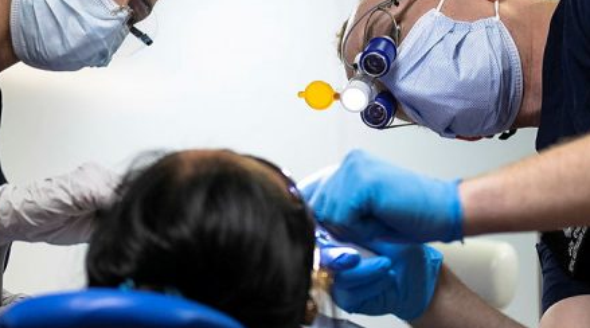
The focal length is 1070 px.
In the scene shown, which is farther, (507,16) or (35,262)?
(35,262)

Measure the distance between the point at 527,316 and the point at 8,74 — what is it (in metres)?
2.38

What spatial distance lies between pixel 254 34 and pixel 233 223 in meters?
2.90

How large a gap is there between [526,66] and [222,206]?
910mm

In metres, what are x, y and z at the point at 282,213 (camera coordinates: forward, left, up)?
(1.11, 0.01, -0.05)

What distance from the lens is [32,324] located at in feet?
2.94

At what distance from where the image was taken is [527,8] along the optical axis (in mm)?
1859

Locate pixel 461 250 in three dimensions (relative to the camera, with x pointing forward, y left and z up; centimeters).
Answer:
(284, -44, -23)

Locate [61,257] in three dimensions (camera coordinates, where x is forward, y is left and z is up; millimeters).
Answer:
(3976, 873, -349)

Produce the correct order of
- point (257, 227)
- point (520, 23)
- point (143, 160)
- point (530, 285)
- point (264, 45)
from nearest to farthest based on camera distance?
1. point (257, 227)
2. point (143, 160)
3. point (520, 23)
4. point (530, 285)
5. point (264, 45)

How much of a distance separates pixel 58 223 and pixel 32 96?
282 centimetres

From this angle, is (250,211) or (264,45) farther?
(264,45)

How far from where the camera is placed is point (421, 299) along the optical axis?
149 centimetres

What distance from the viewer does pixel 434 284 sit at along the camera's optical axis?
1516 millimetres

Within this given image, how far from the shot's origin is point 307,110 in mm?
3694

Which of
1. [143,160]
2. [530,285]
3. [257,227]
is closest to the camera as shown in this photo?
[257,227]

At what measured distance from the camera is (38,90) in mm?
4324

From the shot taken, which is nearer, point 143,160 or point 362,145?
point 143,160

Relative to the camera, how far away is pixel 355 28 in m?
1.98

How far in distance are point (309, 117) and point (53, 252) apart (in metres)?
1.16

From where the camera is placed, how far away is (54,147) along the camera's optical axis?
4231 millimetres

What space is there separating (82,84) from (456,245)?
1.98m

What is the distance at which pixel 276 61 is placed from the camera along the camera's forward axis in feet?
12.5
